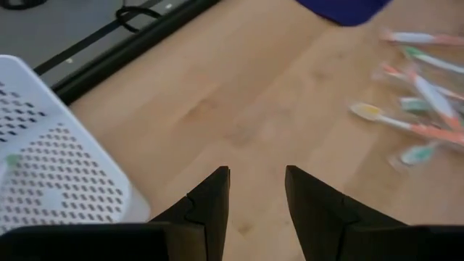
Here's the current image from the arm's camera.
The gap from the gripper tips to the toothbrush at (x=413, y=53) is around thirty-five centimetres.
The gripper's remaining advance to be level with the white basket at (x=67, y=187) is eleven centimetres.
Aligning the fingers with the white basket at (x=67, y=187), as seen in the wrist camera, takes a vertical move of eight centimetres down.
